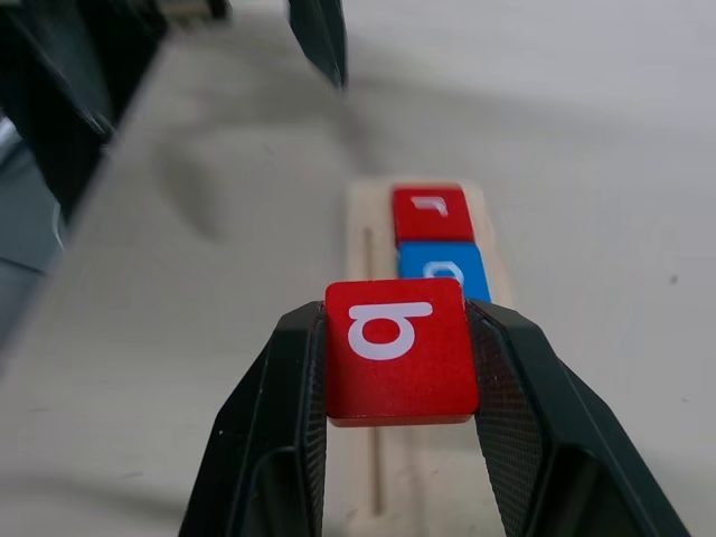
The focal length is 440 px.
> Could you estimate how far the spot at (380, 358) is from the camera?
0.089 metres
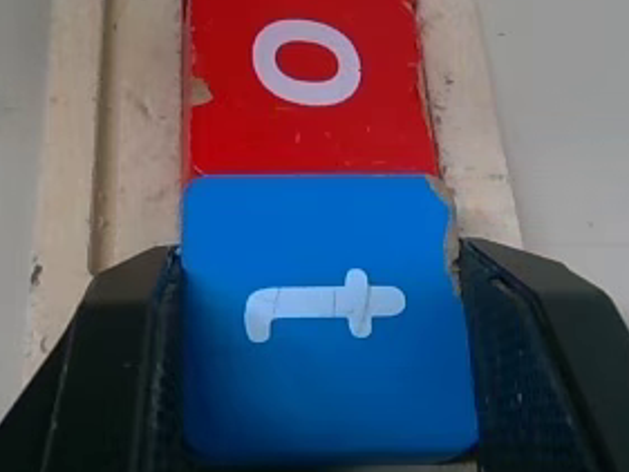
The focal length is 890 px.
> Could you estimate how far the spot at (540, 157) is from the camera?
0.120 metres
